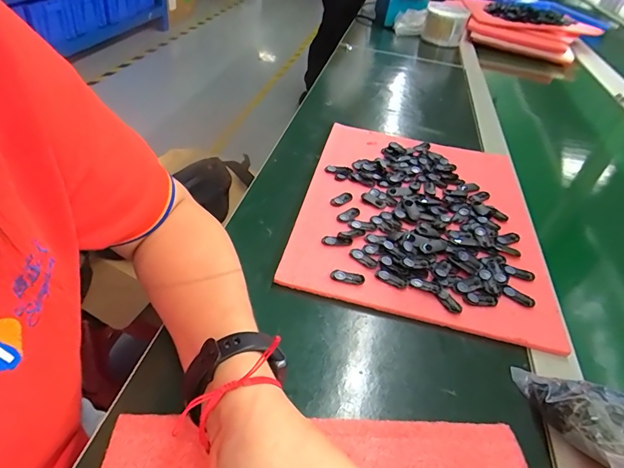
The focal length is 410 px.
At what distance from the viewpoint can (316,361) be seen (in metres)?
0.32

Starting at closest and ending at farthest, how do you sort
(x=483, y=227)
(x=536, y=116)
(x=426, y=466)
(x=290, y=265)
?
1. (x=426, y=466)
2. (x=290, y=265)
3. (x=483, y=227)
4. (x=536, y=116)

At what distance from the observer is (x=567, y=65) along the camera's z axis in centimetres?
106.0

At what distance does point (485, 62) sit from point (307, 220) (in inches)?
37.92

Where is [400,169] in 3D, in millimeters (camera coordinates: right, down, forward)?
(116, -85, 539)

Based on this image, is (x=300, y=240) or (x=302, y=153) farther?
(x=302, y=153)

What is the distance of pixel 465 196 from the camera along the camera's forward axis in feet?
1.67

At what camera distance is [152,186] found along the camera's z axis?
0.991 ft

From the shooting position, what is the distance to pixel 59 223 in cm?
23.3

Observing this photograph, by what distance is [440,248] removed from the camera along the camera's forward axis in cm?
41.4

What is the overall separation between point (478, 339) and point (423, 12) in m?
1.00

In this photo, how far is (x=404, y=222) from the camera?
1.480ft

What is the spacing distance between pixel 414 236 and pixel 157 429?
28.8 cm

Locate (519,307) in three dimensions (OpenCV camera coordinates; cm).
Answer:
(19.1, 6.8, 37.6)

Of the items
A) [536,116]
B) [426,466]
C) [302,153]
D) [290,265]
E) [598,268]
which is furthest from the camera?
[536,116]

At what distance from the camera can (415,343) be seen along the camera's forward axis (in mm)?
343

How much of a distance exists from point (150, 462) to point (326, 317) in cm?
16.7

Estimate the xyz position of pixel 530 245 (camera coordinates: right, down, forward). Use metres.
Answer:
(0.239, 0.012, 0.446)

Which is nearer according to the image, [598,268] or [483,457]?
[483,457]

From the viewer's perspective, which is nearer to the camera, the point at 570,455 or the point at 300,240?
the point at 570,455

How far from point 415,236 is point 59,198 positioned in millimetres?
316

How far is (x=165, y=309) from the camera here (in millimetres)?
289

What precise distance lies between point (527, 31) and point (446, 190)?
926 millimetres
